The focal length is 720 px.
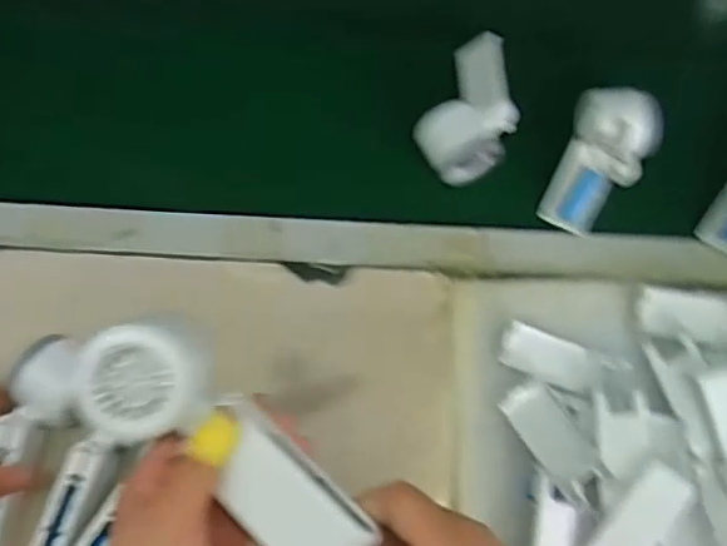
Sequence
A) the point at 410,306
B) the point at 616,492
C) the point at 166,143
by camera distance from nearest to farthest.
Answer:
the point at 616,492 → the point at 410,306 → the point at 166,143

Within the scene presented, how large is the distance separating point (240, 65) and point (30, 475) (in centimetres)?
40.8

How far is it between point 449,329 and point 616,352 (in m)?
0.138

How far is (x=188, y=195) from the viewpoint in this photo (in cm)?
70.2

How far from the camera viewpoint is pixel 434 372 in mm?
606

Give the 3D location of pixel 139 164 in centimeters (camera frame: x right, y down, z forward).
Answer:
(-21.3, -10.3, 69.0)

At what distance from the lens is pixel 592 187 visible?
2.078 feet

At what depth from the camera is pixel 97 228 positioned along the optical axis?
2.084 feet

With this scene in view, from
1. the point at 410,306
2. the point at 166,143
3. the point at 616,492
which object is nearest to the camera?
the point at 616,492

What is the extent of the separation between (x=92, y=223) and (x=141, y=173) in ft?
0.264

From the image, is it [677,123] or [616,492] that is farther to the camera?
[677,123]

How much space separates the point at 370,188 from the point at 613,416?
299mm

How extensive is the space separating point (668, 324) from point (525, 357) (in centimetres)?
12.3

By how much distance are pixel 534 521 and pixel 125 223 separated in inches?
16.62

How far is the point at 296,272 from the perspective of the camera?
0.628 meters

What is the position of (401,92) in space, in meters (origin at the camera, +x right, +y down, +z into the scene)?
(0.036, -0.172, 0.687)

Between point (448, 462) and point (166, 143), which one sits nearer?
point (448, 462)

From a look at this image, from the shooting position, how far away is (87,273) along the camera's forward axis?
61.9 centimetres

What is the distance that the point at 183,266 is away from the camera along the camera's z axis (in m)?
0.631

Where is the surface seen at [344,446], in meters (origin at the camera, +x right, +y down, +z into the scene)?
(-0.016, 0.141, 0.587)

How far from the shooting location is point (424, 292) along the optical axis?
62.7 centimetres

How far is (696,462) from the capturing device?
0.572m

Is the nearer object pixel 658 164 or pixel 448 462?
pixel 448 462
